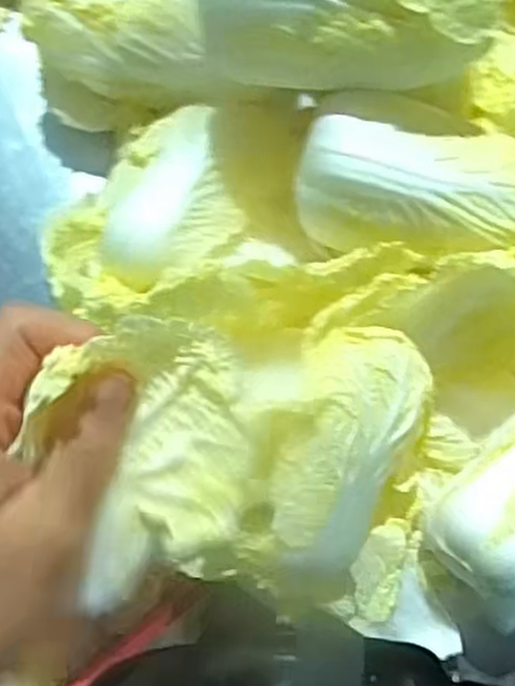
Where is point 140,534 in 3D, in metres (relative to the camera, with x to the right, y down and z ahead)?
(-0.035, 0.058, 0.244)

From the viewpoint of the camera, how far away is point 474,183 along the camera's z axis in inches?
18.72

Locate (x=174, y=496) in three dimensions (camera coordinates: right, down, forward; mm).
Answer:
(-25, 46, 243)

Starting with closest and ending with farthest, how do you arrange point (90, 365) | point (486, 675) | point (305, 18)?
point (90, 365)
point (305, 18)
point (486, 675)

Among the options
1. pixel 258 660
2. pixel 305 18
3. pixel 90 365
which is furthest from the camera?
pixel 305 18

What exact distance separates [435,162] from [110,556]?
1.067 feet

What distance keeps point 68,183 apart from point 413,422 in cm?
31.2

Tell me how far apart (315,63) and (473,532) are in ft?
0.95

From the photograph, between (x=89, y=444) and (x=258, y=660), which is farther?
(x=258, y=660)

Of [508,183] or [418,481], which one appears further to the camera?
[418,481]

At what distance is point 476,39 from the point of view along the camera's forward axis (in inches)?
18.16

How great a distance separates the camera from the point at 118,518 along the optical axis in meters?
0.24

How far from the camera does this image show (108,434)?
0.793ft

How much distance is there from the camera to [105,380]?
23.7 cm

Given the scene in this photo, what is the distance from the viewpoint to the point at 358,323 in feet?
1.63

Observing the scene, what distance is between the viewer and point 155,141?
0.57 m

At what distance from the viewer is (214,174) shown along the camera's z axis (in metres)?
0.55

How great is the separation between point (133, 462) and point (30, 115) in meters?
0.47

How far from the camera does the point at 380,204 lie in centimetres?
48.6

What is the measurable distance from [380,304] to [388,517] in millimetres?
148

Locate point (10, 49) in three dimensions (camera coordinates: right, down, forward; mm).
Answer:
(-185, -221, 659)

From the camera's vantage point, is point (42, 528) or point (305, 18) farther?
point (305, 18)
